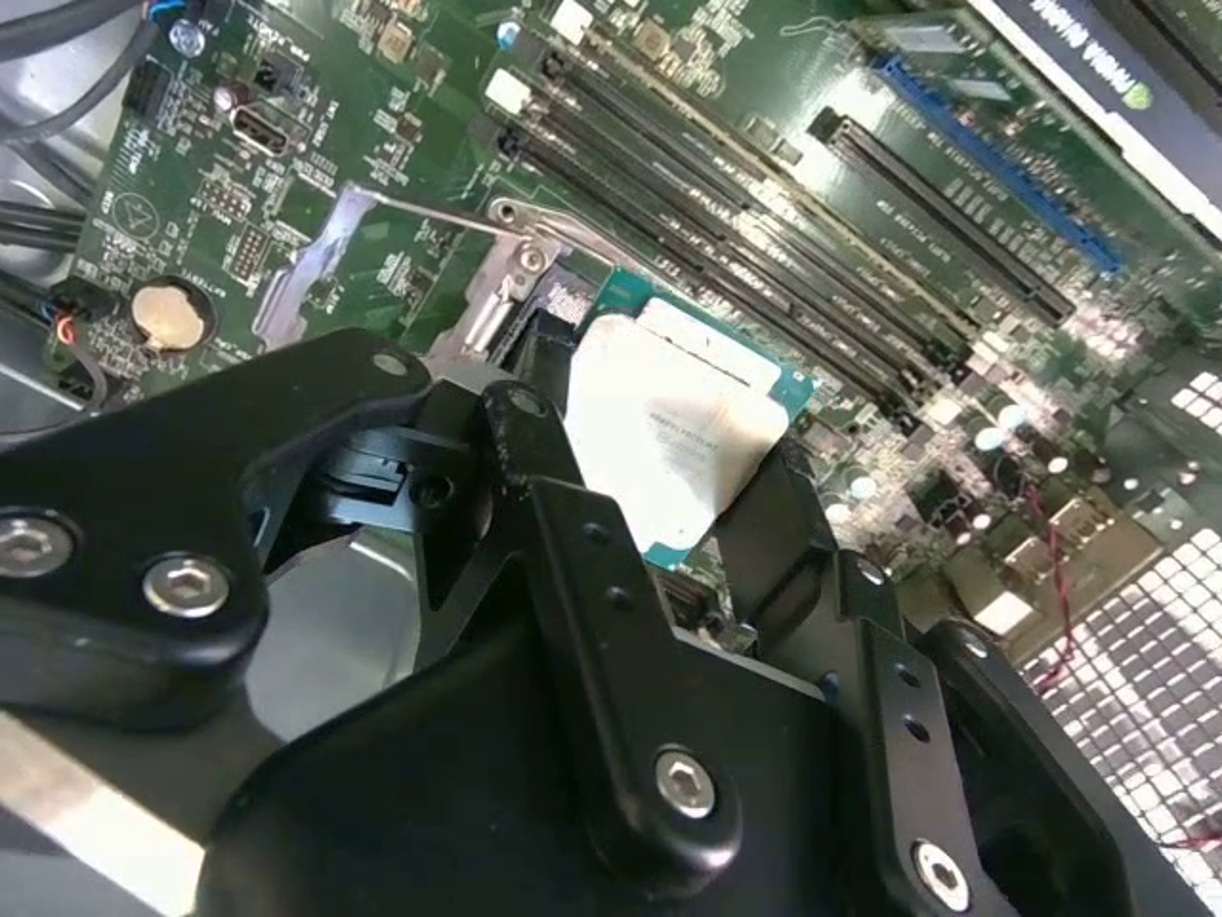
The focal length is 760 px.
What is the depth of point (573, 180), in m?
0.203
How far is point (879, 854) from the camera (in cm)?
6.7
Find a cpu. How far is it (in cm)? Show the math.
Position in the image: (667, 430)
Opposite edges: (573, 352), (745, 482)
Size in pixels = sqrt((745 - 573)^2 + (482 - 352)^2) = 216 px
Real size: about 4.3 cm
Depth = focal length * real size / size in pixels = 760 * 4.3 / 216 = 15.1 cm
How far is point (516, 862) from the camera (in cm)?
5.9
